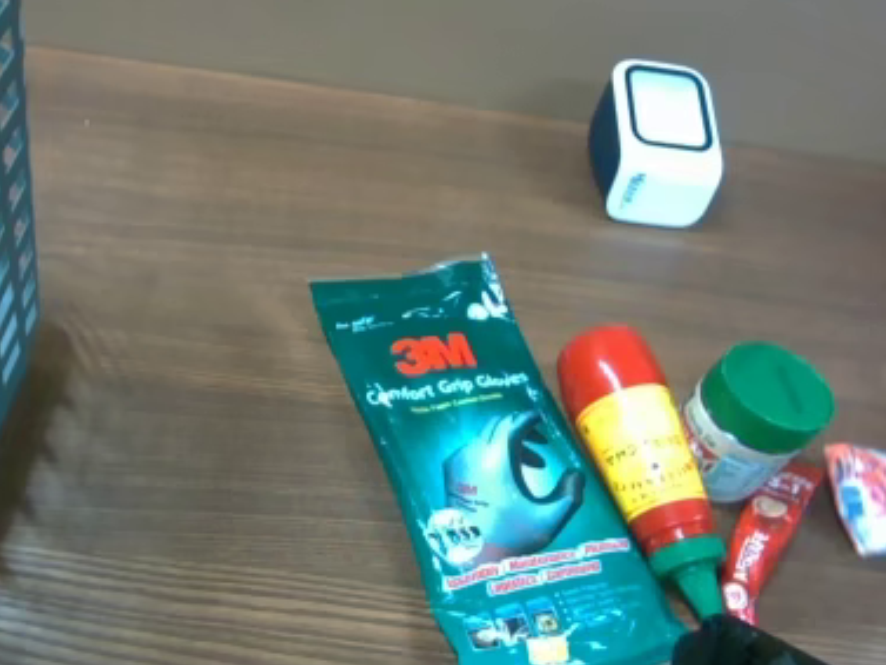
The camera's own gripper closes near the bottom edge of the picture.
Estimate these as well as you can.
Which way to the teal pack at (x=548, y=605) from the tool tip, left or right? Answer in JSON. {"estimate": "right"}
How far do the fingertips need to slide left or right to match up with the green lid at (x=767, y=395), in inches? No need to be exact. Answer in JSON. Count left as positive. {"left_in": -10}
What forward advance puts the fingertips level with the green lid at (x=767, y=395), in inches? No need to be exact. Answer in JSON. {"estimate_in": 12}
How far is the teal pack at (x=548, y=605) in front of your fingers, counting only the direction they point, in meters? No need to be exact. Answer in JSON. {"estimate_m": 0.23}
